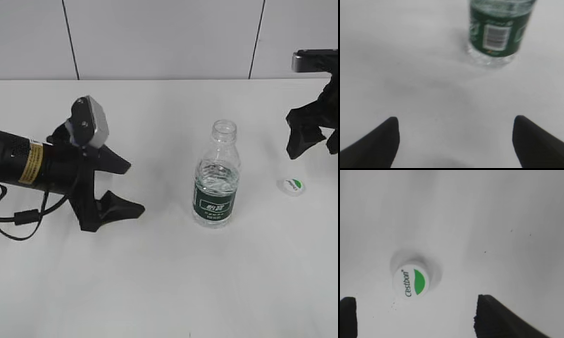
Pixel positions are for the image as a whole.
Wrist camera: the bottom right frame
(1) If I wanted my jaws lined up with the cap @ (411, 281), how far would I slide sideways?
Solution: 0.3cm to the left.
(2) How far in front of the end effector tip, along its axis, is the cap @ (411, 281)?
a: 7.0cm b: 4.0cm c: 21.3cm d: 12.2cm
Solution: a
